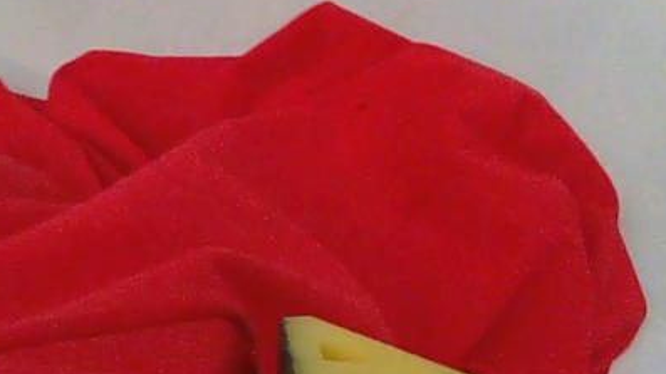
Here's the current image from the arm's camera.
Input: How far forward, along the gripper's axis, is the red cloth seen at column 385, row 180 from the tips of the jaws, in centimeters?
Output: Approximately 15.8 cm
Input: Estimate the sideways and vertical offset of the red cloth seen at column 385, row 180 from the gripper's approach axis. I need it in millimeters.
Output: Right by 53 mm, down by 73 mm
